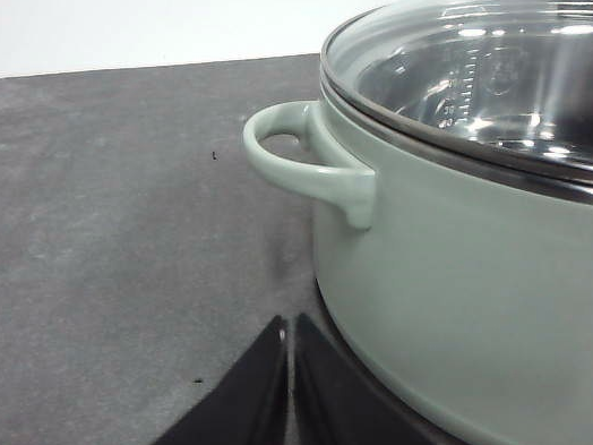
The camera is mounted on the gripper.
Q1. I want to know how far the surface at (568,62) is from the camera.
A) 0.179 metres
B) 0.567 metres
C) 0.318 metres
A1. C

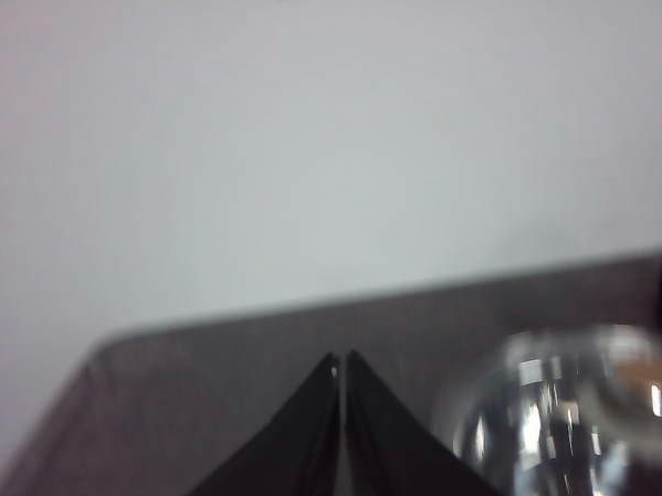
Q2. I want to know how far the surface at (506,225) is from the camera.
A) 0.782 metres
B) 0.377 metres
C) 0.182 metres
A2. A

